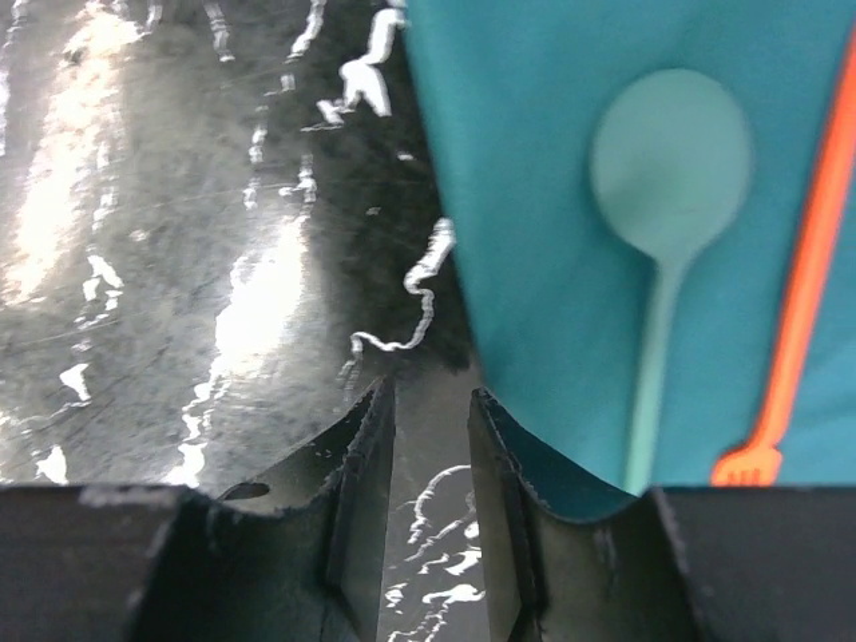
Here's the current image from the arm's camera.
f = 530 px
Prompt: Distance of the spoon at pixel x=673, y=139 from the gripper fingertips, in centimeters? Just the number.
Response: 9.4

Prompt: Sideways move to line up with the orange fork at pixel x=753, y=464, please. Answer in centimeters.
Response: right 11.7

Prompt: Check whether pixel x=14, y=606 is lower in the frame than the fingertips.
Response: yes

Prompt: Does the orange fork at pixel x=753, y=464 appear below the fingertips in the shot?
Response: yes

